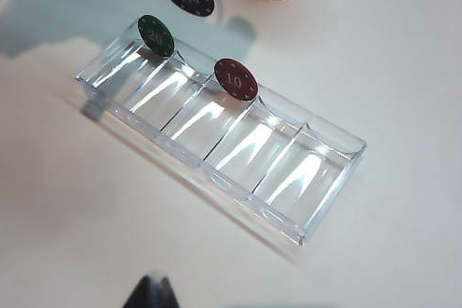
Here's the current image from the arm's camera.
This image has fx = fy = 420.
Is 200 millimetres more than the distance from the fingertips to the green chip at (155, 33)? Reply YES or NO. NO.
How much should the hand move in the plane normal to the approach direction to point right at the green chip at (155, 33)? 29 millimetres to the left and 43 millimetres down.
